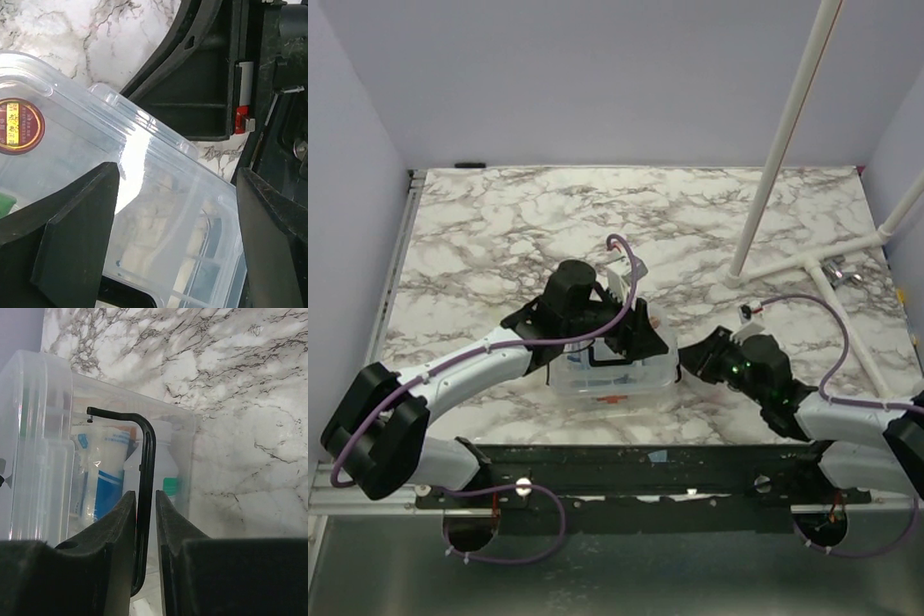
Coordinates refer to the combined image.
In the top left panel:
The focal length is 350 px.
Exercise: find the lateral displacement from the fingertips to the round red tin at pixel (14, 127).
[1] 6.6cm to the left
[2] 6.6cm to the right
[1]
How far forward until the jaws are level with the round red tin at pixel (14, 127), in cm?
1.2cm
